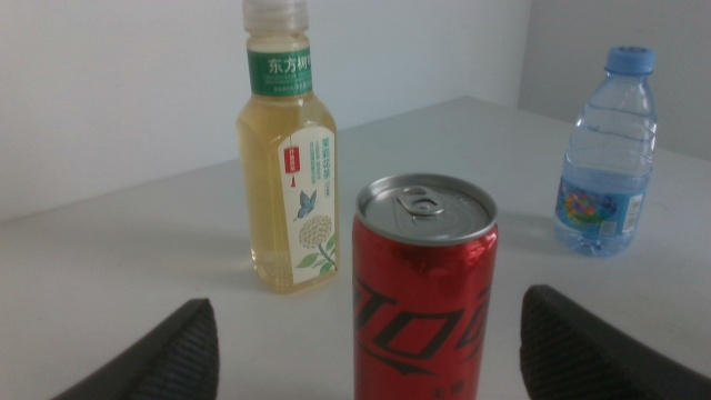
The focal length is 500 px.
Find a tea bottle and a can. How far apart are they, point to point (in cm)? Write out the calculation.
Tea bottle: pixel (287, 167), depth ≈ 33.0 cm
Can: pixel (423, 291), depth ≈ 17.2 cm
Gap across the image ≈ 8.8 cm
Depth gap = 33.0 - 17.2 = 15.8 cm
Straight-line distance = sqrt(gap across the image^2 + depth gap^2) = sqrt(8.8^2 + 15.8^2) = 18.1 cm
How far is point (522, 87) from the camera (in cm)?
93.7
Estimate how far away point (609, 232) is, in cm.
40.0
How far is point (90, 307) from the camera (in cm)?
36.6
